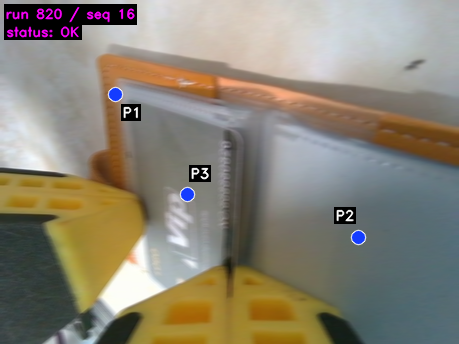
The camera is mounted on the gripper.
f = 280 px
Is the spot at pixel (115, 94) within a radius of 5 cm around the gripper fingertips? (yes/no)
No
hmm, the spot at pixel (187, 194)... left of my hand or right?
It's left for the spot at pixel (187, 194).
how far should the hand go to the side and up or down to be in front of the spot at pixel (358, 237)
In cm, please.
Move the gripper 2.8 cm right and 3.3 cm up.
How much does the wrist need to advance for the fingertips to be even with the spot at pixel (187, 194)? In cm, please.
Around 1.1 cm to go.
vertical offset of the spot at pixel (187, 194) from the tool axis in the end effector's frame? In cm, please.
Should be 2.7 cm up.
